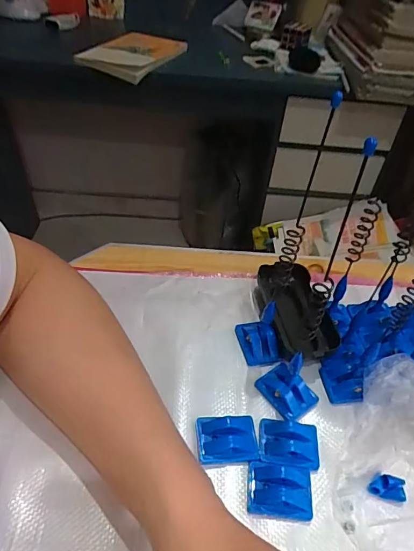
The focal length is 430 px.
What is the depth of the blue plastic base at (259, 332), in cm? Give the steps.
Edge pixels: (268, 303), (276, 362)
True size ≈ 5.2 cm
Size in pixels = √((276 − 268)² + (362 − 303)²) = 60 px
Depth = focal length × true size / size in pixels = 430 × 5.2 / 60 = 37.3 cm
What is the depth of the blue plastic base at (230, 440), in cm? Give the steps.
Edge pixels: (196, 440), (256, 440)
True size ≈ 4.5 cm
Size in pixels = 256 − 196 = 60 px
Depth = focal length × true size / size in pixels = 430 × 4.5 / 60 = 32.2 cm
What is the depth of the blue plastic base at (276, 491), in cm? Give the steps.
Edge pixels: (246, 491), (311, 491)
True size ≈ 4.5 cm
Size in pixels = 311 − 246 = 65 px
Depth = focal length × true size / size in pixels = 430 × 4.5 / 65 = 29.8 cm
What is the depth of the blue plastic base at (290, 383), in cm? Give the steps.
Edge pixels: (275, 366), (309, 411)
True size ≈ 4.5 cm
Size in pixels = √((309 − 275)² + (411 − 366)²) = 56 px
Depth = focal length × true size / size in pixels = 430 × 4.5 / 56 = 34.6 cm
